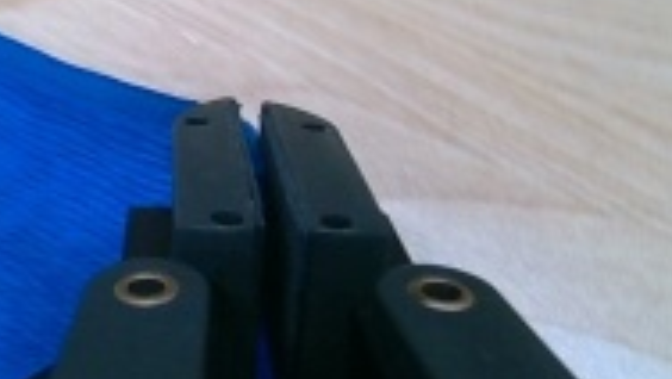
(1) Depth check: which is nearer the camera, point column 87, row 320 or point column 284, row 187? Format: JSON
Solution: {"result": "point column 87, row 320"}
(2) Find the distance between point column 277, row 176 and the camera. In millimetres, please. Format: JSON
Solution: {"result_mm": 91}
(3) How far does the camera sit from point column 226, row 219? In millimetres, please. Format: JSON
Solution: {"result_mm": 82}
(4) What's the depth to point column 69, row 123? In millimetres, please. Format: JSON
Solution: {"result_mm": 133}
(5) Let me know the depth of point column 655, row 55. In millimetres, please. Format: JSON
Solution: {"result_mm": 162}
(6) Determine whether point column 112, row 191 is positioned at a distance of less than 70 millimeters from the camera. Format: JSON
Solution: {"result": false}
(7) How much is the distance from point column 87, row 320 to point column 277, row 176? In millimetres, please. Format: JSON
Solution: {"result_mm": 32}
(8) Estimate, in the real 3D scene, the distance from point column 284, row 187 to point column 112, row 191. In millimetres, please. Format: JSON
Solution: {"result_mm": 52}
